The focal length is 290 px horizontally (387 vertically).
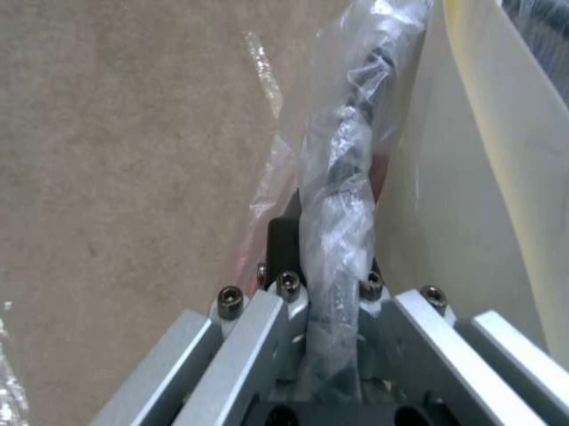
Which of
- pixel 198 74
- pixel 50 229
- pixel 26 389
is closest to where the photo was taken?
pixel 26 389

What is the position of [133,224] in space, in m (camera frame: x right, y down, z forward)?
(-0.248, 0.017, 0.469)

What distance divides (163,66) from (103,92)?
0.398 feet

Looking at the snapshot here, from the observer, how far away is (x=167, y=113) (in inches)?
21.80

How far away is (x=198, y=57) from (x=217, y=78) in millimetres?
54

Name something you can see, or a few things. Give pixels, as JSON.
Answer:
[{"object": "trash bin", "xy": [456, 177]}]

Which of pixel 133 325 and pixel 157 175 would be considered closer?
pixel 133 325

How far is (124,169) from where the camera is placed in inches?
19.21

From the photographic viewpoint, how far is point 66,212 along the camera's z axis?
1.420ft

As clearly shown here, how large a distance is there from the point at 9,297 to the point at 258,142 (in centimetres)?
44.4

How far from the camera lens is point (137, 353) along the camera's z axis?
1.378ft

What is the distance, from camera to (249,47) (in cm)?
69.8

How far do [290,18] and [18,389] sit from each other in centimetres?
80.1

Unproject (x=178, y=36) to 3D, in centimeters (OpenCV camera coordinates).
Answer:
(-23.0, -28.2, 61.7)

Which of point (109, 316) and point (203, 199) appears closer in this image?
point (109, 316)

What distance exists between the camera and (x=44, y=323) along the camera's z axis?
384 mm

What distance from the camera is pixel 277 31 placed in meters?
0.758

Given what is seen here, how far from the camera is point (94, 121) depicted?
0.490 meters
